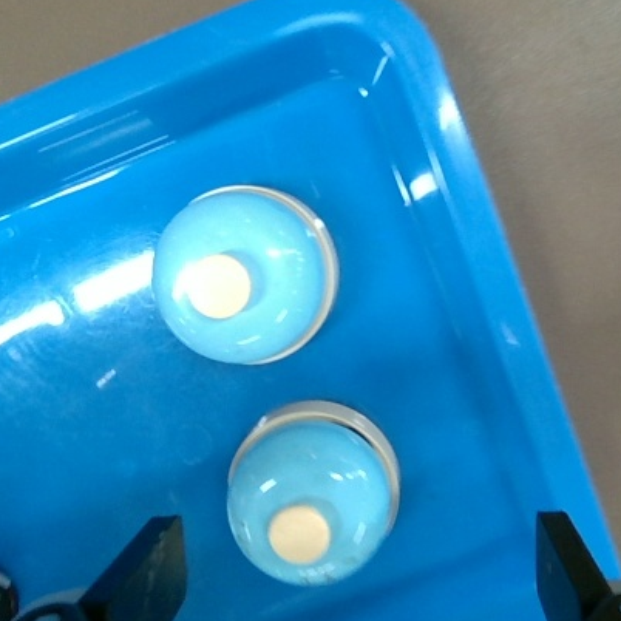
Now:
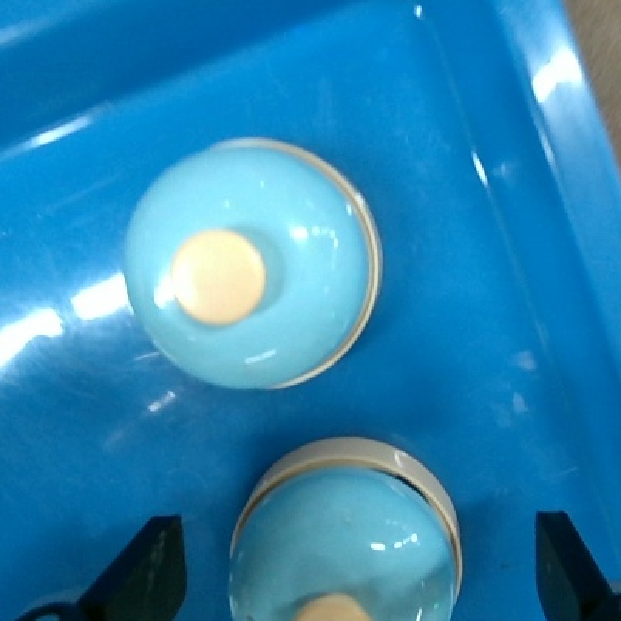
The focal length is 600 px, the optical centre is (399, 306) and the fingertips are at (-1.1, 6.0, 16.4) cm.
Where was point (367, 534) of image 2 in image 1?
[327, 467]
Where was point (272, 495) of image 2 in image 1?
[259, 441]
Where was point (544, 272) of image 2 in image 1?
[453, 277]
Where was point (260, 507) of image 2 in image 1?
[250, 450]
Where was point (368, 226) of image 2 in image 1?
[324, 243]
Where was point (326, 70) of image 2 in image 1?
[291, 133]
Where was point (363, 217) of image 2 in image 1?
[320, 237]
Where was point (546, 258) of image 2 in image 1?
[453, 267]
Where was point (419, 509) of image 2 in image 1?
[365, 452]
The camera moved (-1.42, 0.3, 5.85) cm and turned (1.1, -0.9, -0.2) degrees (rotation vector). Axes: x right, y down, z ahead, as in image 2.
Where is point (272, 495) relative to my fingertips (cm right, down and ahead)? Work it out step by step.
Match in image 1: (259, 441)
Lens distortion: small
Corrected for the turn = (259, 441) rotated by (-1.1, 0.9, 0.2) degrees = (268, 452)
Parallax in y = 452 − 495 = -43 px
Pixels from centre = 452 − 306 = 146 px
Depth = (focal length × move down − pixels from centre × move ahead) ÷ parallax = (600 × 0.3 − 146 × 5.85) ÷ (-43) = (180 − 854.1) ÷ (-43) = -674.1 ÷ (-43) = 15.7 cm
Right of the camera = (x − centre x) × depth ÷ focal length = (272 − 399) × 15.7 ÷ 600 = -3.3 cm
Down from the camera = (y − centre y) × depth ÷ focal length = (495 − 306) × 15.7 ÷ 600 = 4.9 cm
From the fingertips = (right, down, depth) − fingertips = (-3.3, 4.9, 15.7) − (-1.1, 6.0, 16.4) = (-2.2, -1.1, -0.7) cm
Is that point where the fingertips would close? maybe
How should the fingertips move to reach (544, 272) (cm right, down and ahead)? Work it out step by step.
Match in image 1: (453, 277)
Lens distortion: small
Corrected for the turn = (453, 277) rotated by (-1.1, 0.9, 0.2) degrees = (463, 289)
Parallax in x = 463 − 544 = -81 px
Pixels from centre = 463 − 399 = 64 px
Depth = (focal length × move right − pixels from centre × move ahead) ÷ parallax = (600 × (-1.42) − 64 × 5.85) ÷ (-81) = (-852 − 374.4) ÷ (-81) = -1226.4 ÷ (-81) = 15.1 cm
Right of the camera = (x − centre x) × depth ÷ focal length = (544 − 399) × 15.1 ÷ 600 = 3.6 cm
Down from the camera = (y − centre y) × depth ÷ focal length = (272 − 306) × 15.1 ÷ 600 = -0.9 cm
From the fingertips = (right, down, depth) − fingertips = (3.6, -0.9, 15.1) − (-1.1, 6.0, 16.4) = (4.7, -6.9, -1.3) cm
Is that point where the fingertips would close? no
